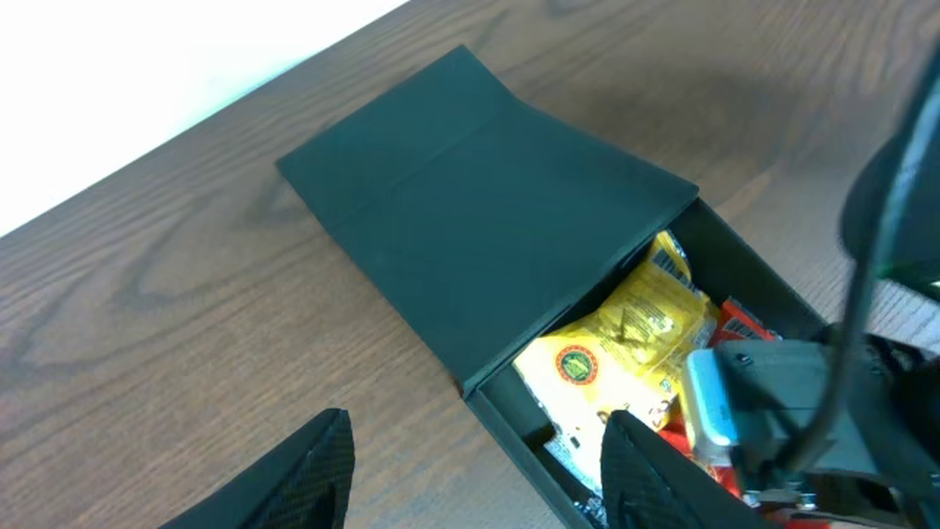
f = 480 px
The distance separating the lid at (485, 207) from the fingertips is 26.2 cm.
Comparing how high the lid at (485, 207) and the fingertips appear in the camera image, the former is higher.
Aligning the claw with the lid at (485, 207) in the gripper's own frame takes 0.8 cm right and 4.3 cm down.
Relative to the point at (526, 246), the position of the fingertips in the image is lower.
